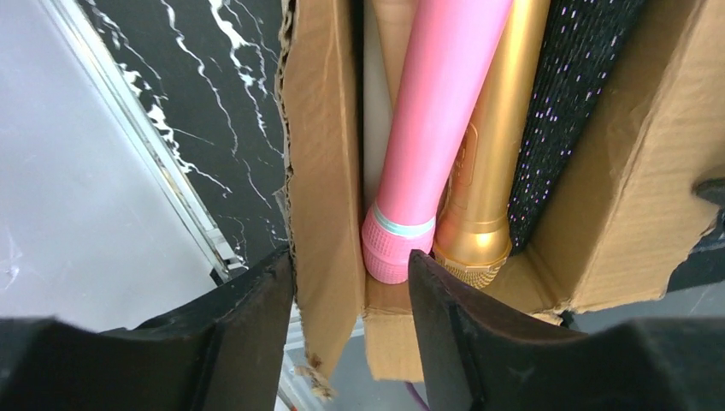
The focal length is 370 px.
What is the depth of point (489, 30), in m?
0.135
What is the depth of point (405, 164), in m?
0.178
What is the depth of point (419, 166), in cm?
17.6
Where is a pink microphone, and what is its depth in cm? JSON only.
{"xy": [456, 25], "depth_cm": 13.2}
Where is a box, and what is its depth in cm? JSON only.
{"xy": [625, 220], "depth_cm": 19.2}
